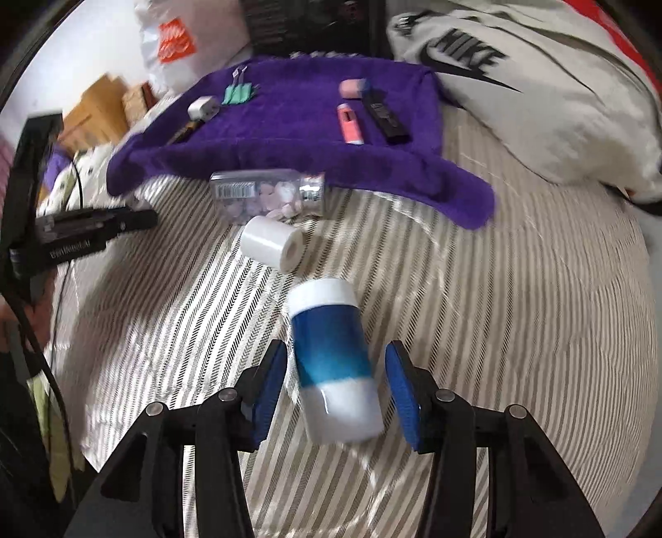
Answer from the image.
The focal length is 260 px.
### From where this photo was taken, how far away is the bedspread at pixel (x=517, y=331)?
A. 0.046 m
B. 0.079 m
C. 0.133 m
C.

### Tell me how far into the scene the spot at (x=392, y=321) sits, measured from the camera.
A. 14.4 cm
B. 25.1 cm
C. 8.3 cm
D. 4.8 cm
A.

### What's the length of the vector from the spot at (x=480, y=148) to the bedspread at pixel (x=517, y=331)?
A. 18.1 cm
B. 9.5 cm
A.

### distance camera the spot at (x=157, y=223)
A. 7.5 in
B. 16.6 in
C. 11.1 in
A.

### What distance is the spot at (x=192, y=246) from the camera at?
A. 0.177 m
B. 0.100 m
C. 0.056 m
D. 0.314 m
A.

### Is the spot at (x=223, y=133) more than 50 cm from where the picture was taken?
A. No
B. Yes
A.

